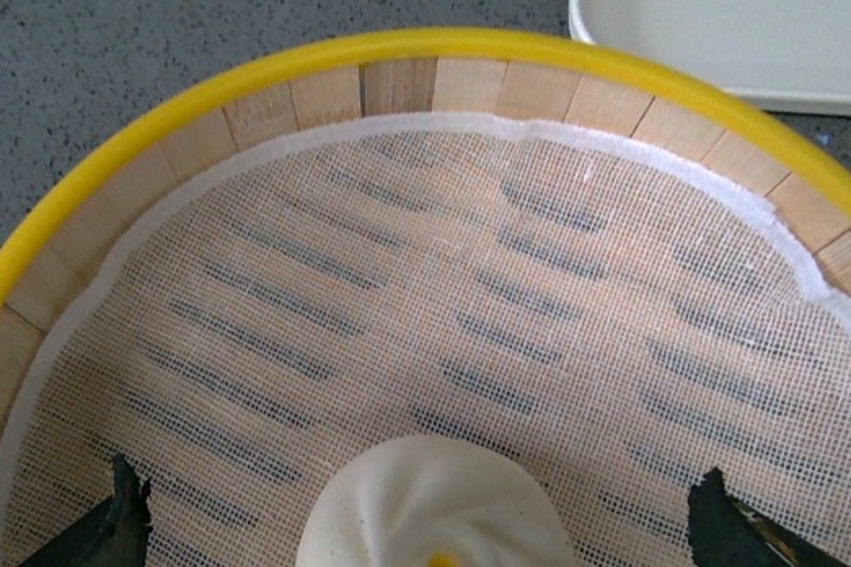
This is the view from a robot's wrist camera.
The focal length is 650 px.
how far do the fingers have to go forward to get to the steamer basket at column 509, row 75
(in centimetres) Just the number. 9.3
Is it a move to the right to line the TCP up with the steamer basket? yes
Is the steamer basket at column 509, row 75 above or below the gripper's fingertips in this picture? above
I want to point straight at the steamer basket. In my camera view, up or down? up
